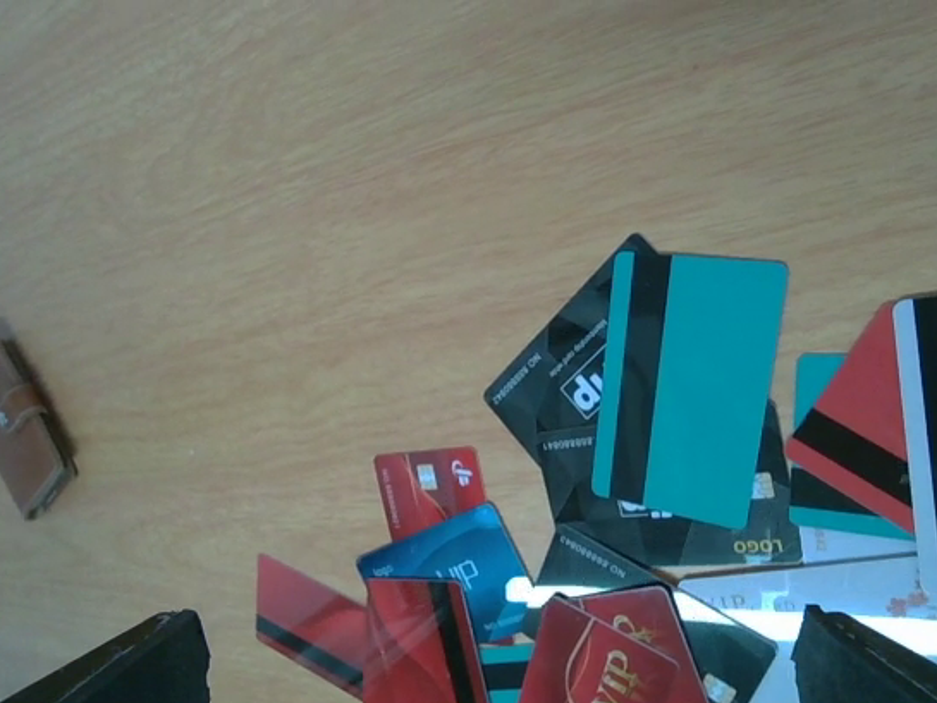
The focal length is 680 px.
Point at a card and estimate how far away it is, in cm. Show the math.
Position in the image: (693, 318)
Endpoints: (675, 513), (702, 257)
Apparent size = sqrt((702 - 675)**2 + (513 - 257)**2) = 257 px
Physical size ~ 8.5 cm
Distance from the camera = focal length * physical size / apparent size = 680 * 8.5 / 257 = 22.5 cm
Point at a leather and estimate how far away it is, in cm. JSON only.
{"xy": [12, 420], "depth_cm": 42.2}
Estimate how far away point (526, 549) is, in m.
0.266
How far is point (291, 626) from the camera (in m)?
0.348
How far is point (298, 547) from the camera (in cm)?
33.3
